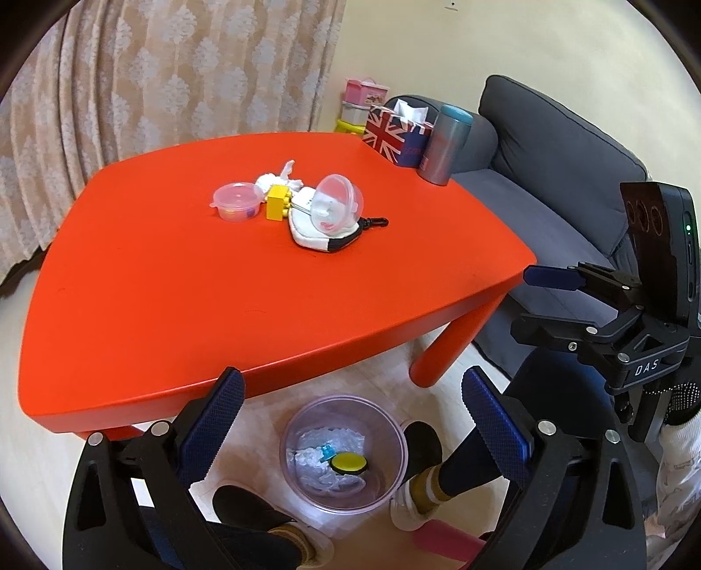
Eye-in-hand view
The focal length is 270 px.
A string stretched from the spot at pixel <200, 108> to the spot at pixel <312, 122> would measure 63.1 cm.
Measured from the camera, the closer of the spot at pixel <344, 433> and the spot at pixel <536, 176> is the spot at pixel <344, 433>.
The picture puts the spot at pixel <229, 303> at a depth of 20.6 cm.
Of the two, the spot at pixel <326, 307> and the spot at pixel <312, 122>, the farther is the spot at pixel <312, 122>.
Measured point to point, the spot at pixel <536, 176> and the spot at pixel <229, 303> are 110.8 cm apart.
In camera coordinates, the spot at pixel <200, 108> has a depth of 80.9 cm.
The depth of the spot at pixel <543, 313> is 56.3 cm.
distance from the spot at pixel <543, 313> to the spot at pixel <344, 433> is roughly 56.5 cm
